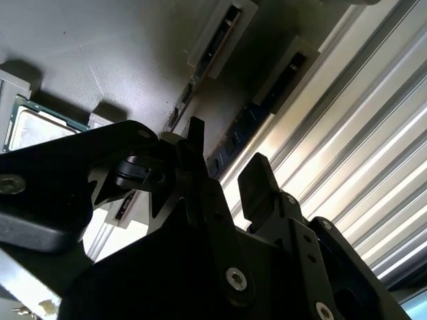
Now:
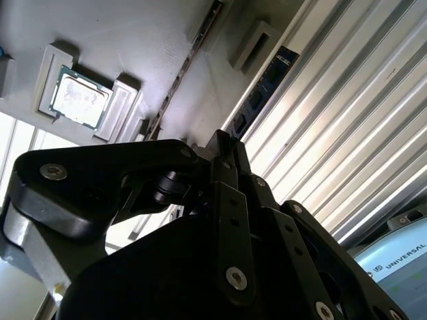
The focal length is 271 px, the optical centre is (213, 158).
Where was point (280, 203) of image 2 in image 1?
hidden
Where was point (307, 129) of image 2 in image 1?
[339, 166]
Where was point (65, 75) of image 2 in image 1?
[21, 108]
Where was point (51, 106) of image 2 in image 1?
[6, 146]
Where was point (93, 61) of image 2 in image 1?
[60, 86]
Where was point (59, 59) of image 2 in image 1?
[11, 86]
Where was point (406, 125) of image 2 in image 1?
out of view
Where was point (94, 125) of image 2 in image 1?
hidden
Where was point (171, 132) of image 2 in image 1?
hidden
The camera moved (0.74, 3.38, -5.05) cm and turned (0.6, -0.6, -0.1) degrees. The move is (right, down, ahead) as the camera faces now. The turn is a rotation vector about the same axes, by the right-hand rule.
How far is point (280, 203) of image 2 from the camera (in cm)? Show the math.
In image 1: hidden, so can't triangulate
Estimated depth ≈ 28.4 cm
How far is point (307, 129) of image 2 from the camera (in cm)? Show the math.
In image 1: (339, 166)
Lens distortion: small
Corrected for the turn = (339, 166) rotated by (-0.6, 0.6, 0.1) degrees = (342, 169)
Disparity in y = 169 - 129 = 40 px
Pixels from centre = 169 - 158 = 11 px
Depth = (focal length · move down - pixels from centre · move ahead) / disparity = (271 · 3.38 - 11 · (-5.05)) / 40 = (915.98 - (-55.55)) / 40 = 971.53 / 40 = 24.3 cm
